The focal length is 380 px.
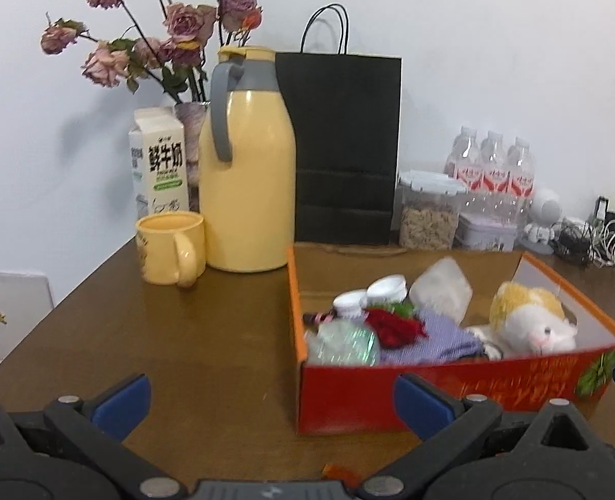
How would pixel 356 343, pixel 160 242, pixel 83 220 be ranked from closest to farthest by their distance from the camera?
pixel 356 343 < pixel 160 242 < pixel 83 220

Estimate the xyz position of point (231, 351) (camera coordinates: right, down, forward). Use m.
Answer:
(-0.074, 0.099, 0.360)

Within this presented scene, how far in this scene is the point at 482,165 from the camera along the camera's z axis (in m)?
0.694

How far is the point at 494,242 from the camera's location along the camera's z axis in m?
0.638

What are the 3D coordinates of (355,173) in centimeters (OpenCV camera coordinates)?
(8.0, -12.8, 62.9)

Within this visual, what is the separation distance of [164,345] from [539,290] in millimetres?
414

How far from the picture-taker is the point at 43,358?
31.4 cm

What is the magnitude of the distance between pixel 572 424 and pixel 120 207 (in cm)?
85.2

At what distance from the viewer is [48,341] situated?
342 mm

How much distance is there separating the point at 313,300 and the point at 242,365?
145 millimetres

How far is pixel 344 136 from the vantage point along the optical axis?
0.611m

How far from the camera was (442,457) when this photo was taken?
0.222 ft

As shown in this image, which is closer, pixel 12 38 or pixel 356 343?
pixel 356 343

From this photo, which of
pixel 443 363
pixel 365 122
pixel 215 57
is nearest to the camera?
pixel 443 363

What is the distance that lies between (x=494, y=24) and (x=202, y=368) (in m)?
0.809

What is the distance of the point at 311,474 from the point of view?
230 mm

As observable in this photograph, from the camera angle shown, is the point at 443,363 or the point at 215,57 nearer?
the point at 443,363

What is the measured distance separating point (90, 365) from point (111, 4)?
54.2 centimetres

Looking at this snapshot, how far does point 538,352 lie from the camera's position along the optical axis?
11.27 inches

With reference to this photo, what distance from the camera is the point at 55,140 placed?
71.1 centimetres

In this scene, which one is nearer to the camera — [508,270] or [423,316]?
[423,316]

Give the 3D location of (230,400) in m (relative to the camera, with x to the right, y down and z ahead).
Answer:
(-0.063, 0.125, 0.296)

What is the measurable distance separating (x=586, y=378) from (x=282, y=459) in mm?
284
